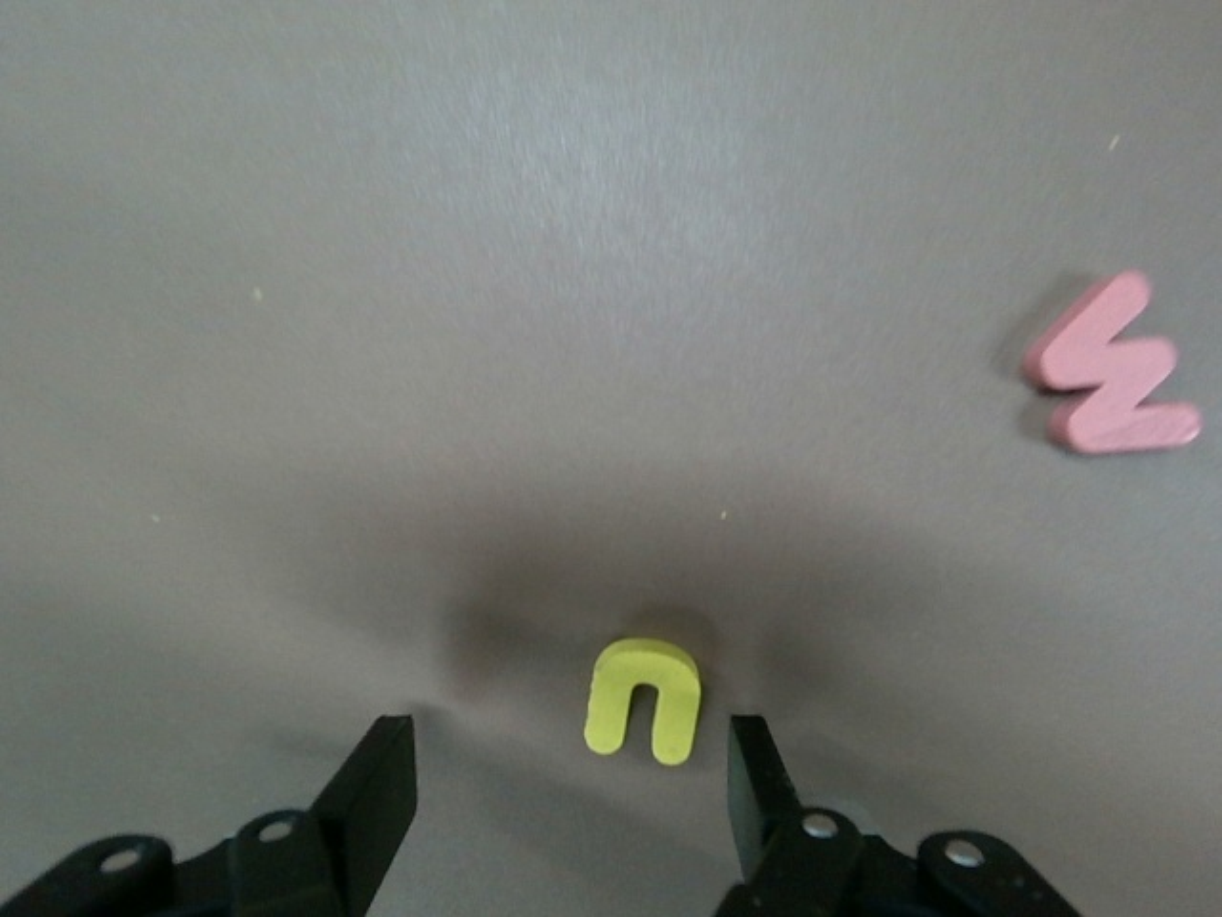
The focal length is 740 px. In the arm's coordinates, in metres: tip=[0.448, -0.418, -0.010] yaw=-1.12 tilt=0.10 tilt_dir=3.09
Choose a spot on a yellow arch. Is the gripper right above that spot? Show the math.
Yellow arch: pixel (631, 663)
Where the gripper would land: (570, 746)
Error right in the picture ~ 0.014 m
Error up in the picture ~ 0.022 m
Picture right, in the arm's axes = (cos(yaw), sin(yaw)) = (cos(-1.12), sin(-1.12)) = (0.436, -0.900)
Picture up, in the arm's axes = (-sin(yaw), cos(yaw)) = (0.900, 0.436)
Move = error right * picture right + error up * picture up = 0.014 * (0.436, -0.900) + 0.022 * (0.900, 0.436) = (0.026, -0.003) m
New position = tip + move = (0.448, -0.418) + (0.026, -0.003) = (0.474, -0.421) m
Distance to move = sqrt(0.026**2 + (-0.003)**2) = 0.026 m
Lined up (within 0.02 m)? 0.026 >= 0.02, so no
